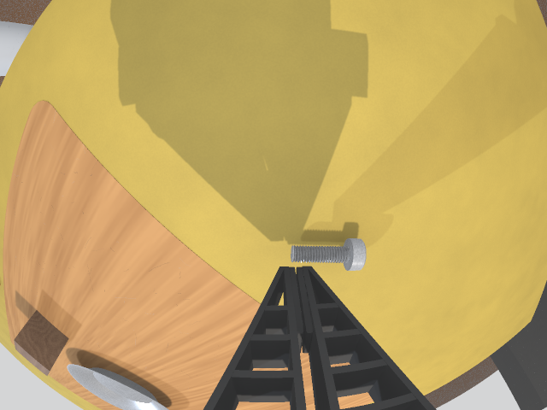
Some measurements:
Who's closer to the camera, the plate at (114, 389) or point (477, 197)?
point (477, 197)
Which of the block at (44, 341) and the bolt at (344, 254) is at the front, depth-wise?
bolt
point (40, 218) or point (145, 75) nearer to camera
point (145, 75)
How far from the camera would you say point (296, 176) is? Use centimeters.
10.0
Tell me which of point (234, 303) and point (373, 11) sits nearer to the lens.
point (373, 11)
Could you estimate how far point (134, 385) is from the camera? Use centimeters.
18.4
